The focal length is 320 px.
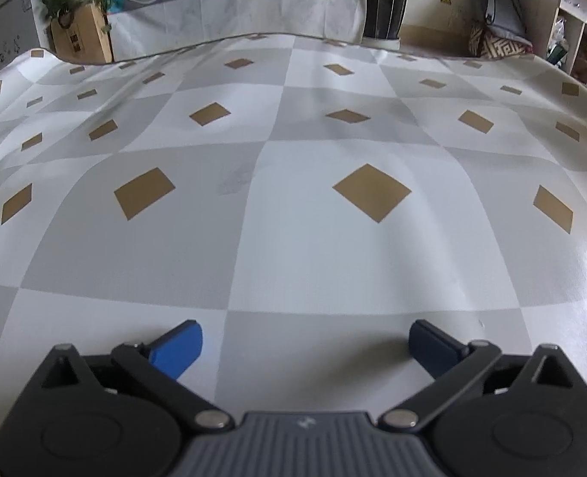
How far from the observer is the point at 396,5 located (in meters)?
1.169

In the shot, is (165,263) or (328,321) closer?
(328,321)

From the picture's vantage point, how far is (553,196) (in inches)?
8.83

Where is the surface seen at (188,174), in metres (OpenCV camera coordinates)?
(-0.081, -0.050, 0.236)

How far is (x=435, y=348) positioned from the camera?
0.104 metres

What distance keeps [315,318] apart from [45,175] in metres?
0.320

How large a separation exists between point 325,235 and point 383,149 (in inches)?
4.61

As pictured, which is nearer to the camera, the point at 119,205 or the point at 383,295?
the point at 383,295

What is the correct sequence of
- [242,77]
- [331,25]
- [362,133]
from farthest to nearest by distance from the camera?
[331,25] > [242,77] > [362,133]

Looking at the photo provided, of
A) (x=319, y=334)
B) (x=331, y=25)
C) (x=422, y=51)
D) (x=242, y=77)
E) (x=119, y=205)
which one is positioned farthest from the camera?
(x=422, y=51)

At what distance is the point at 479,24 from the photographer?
1215mm

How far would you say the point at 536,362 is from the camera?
0.210 feet

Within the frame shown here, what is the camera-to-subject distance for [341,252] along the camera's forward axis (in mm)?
184

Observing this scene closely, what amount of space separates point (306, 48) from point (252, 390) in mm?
615

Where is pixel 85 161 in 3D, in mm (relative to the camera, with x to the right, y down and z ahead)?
(-222, -84, 282)

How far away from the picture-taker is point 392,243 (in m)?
0.187

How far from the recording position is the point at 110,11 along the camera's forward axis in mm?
1057

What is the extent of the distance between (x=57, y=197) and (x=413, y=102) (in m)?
0.455

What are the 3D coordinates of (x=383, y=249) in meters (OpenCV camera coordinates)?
(0.054, 0.006, 0.185)

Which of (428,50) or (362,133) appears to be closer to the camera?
(362,133)

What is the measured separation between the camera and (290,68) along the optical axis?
18.62 inches

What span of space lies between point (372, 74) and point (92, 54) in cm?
141.3

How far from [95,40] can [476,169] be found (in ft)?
5.404
